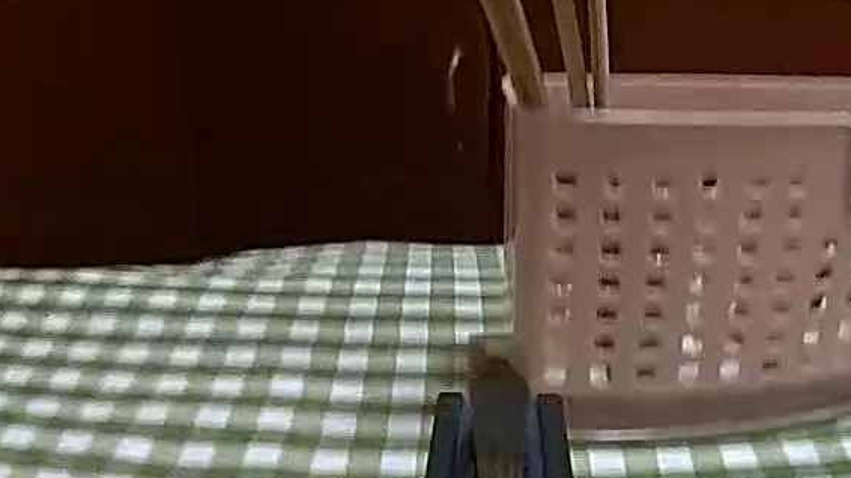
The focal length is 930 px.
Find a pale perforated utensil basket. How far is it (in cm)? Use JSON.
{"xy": [705, 274], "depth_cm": 36.7}
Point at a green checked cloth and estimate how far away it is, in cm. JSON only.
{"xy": [29, 444], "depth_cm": 36.3}
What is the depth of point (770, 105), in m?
0.409
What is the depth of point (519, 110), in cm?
34.5
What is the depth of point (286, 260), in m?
0.590
